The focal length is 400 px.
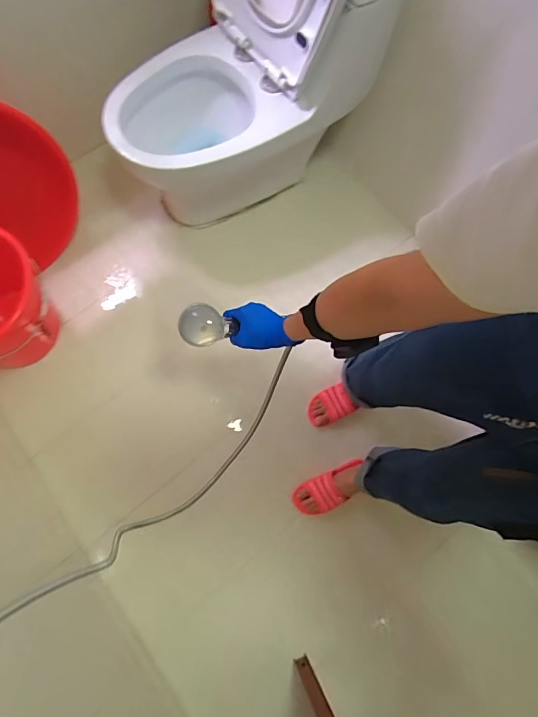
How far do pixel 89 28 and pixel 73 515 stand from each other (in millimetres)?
1447

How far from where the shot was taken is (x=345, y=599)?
4.164 ft

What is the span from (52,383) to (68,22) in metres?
1.098

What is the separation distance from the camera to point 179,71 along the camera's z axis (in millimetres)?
974

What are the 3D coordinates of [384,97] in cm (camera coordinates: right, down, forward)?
(32.1, -77.9, 117.0)

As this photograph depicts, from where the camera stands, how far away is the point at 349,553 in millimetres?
1294

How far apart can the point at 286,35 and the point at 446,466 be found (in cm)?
97.5

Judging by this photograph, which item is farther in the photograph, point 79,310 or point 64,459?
point 79,310

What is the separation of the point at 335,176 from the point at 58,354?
45.70 inches

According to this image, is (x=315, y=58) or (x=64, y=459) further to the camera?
(x=64, y=459)

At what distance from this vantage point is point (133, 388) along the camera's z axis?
3.711 ft

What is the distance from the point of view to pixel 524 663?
1.317 meters

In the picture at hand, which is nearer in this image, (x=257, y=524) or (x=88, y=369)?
(x=88, y=369)

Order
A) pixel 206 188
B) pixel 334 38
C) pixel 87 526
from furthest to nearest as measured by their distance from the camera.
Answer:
pixel 206 188, pixel 87 526, pixel 334 38

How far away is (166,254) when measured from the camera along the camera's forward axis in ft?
4.463

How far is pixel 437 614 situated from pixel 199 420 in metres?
0.903

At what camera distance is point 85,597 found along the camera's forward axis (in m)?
0.943

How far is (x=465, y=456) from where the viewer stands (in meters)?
0.702

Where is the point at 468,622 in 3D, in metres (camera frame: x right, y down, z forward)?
(0.549, 0.756, 1.331)

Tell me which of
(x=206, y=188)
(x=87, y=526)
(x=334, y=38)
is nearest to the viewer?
(x=334, y=38)

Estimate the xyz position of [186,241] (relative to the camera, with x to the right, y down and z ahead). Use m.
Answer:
(-0.317, -0.432, 1.369)

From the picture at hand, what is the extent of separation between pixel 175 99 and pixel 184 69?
0.077 m

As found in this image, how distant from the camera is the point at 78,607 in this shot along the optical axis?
3.035 ft
